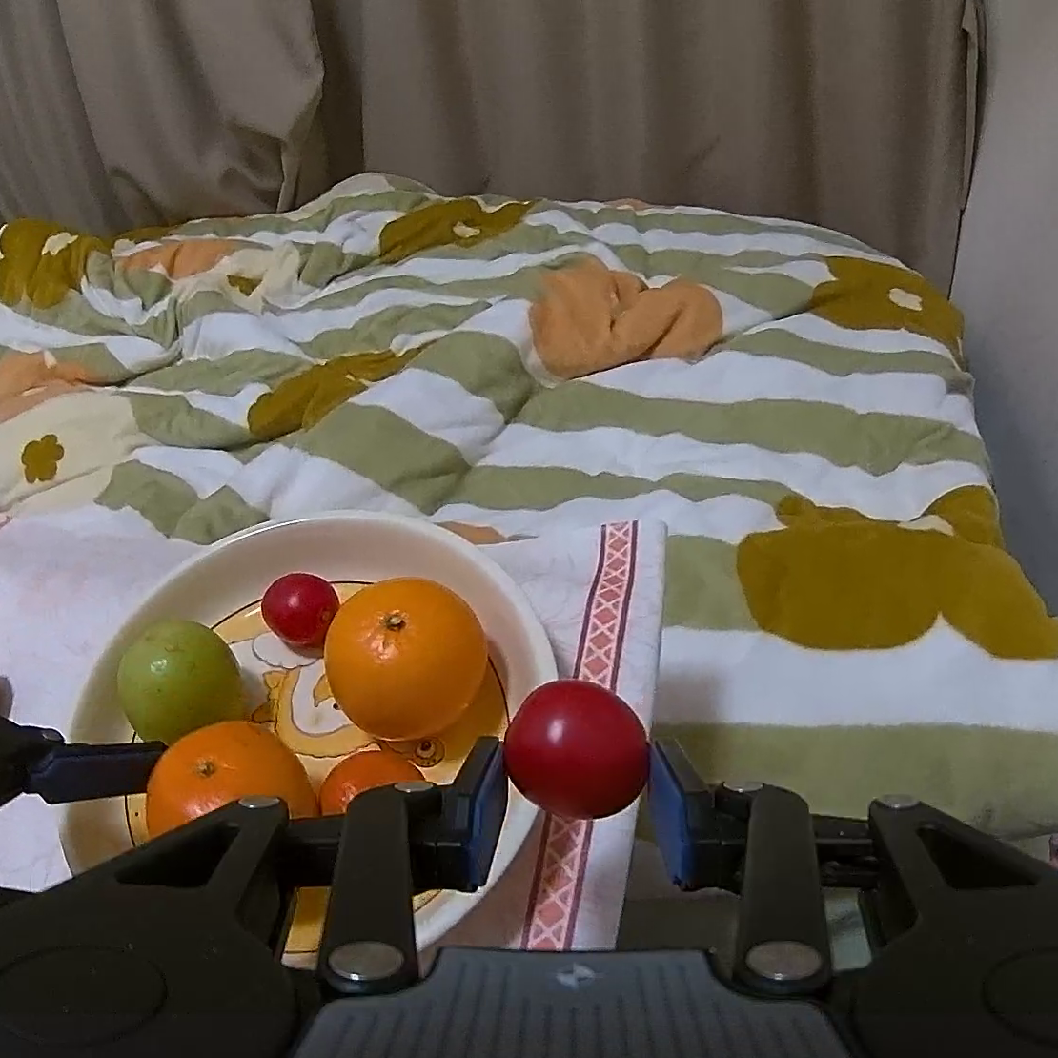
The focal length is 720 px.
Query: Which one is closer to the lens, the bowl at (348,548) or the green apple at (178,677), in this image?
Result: The green apple
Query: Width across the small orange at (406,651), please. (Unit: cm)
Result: 5.8 centimetres
